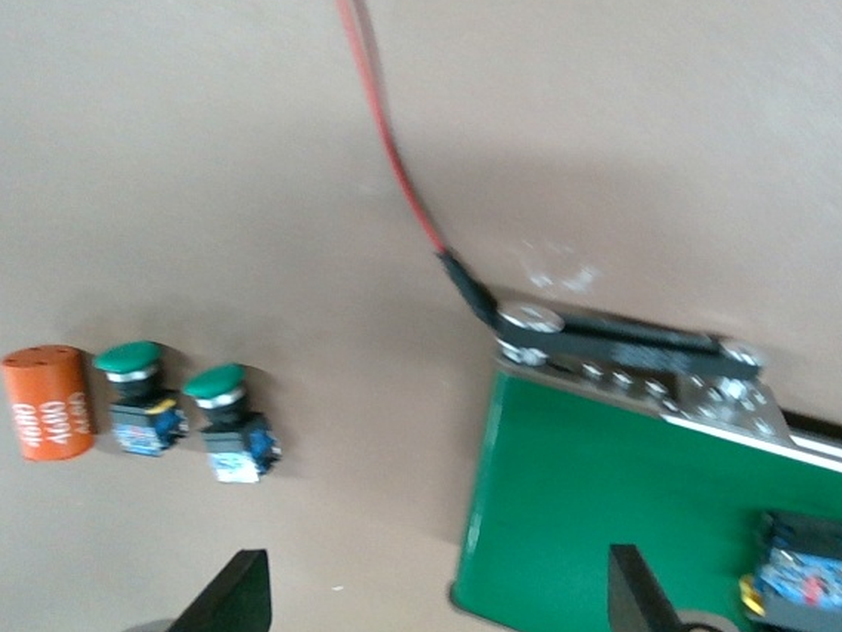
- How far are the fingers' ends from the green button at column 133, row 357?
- 32.8 centimeters.
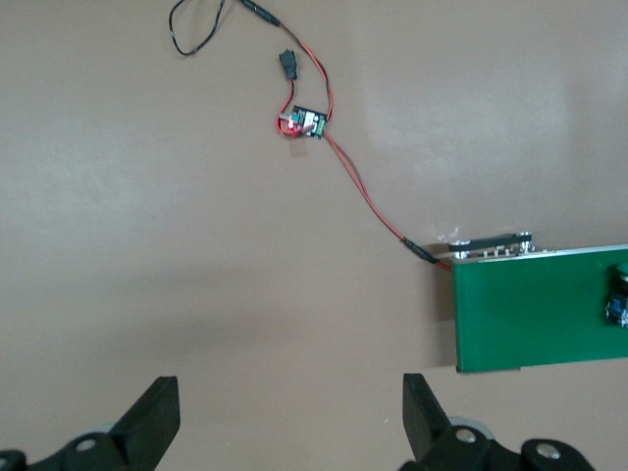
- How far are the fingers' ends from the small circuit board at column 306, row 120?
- 43.1 centimeters.
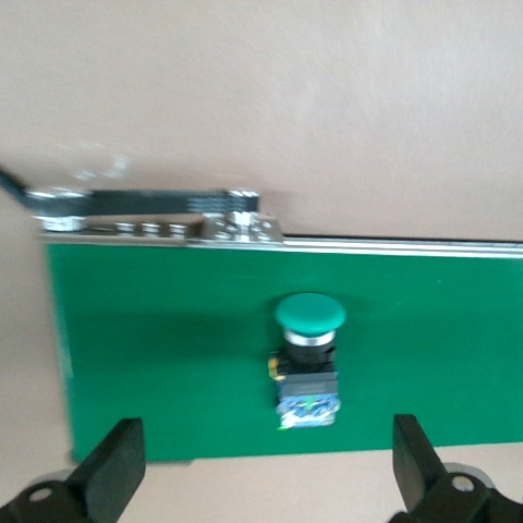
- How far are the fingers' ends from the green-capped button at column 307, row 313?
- 9.1 centimeters.
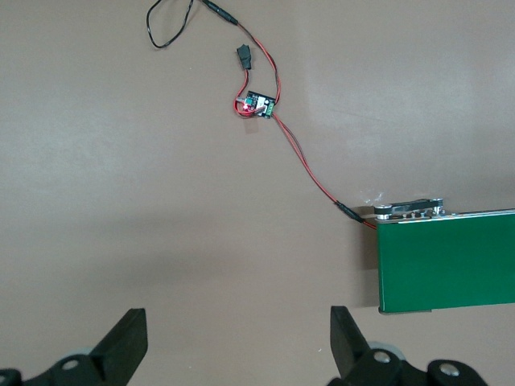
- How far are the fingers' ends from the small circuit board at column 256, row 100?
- 42.5 centimeters.
